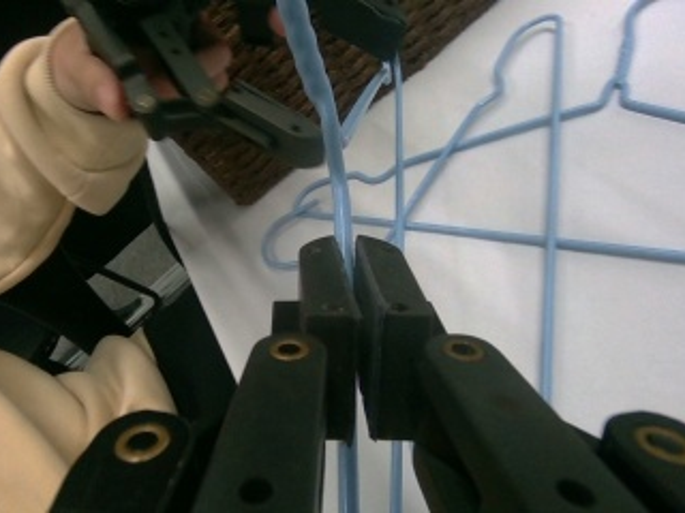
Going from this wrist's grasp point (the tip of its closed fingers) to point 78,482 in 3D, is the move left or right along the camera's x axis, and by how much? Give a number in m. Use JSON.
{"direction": "left", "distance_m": 0.028}

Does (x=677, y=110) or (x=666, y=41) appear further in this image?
(x=666, y=41)

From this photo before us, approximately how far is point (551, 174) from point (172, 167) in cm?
36.6

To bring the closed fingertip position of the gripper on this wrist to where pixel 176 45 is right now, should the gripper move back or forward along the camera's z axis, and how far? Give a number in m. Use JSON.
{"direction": "forward", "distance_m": 0.072}

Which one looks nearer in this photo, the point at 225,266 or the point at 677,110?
the point at 677,110

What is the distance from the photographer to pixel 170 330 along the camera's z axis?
43.6 centimetres

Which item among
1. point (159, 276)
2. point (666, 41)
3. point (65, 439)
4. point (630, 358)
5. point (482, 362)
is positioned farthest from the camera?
point (159, 276)

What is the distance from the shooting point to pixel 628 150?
0.889ft

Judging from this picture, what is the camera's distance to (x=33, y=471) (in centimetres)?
29.7

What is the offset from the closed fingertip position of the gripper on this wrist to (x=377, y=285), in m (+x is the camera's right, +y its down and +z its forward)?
(0.007, -0.001, -0.025)

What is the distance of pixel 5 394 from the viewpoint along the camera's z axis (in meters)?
0.330

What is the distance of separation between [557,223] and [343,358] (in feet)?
0.733

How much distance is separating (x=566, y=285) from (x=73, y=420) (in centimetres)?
36.6

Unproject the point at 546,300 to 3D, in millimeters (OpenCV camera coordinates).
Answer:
(103, 22, 246)

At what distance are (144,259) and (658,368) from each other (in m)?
1.437

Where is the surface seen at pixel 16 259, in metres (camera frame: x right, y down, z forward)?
(-0.261, 0.003, 0.349)

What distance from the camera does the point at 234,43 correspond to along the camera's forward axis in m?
0.309

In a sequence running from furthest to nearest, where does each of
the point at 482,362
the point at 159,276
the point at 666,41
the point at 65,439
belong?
the point at 159,276 > the point at 65,439 > the point at 666,41 > the point at 482,362

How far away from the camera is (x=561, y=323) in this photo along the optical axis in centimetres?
23.9

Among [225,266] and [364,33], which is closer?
[364,33]

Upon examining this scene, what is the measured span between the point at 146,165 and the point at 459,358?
0.521 metres

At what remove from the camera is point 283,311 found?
9.2cm

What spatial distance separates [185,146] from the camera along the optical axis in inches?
13.22

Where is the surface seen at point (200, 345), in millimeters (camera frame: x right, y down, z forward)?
(-126, 79, 403)

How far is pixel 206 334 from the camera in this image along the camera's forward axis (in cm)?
40.4

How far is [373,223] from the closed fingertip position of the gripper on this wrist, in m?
0.213

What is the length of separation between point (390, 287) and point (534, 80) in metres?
0.297
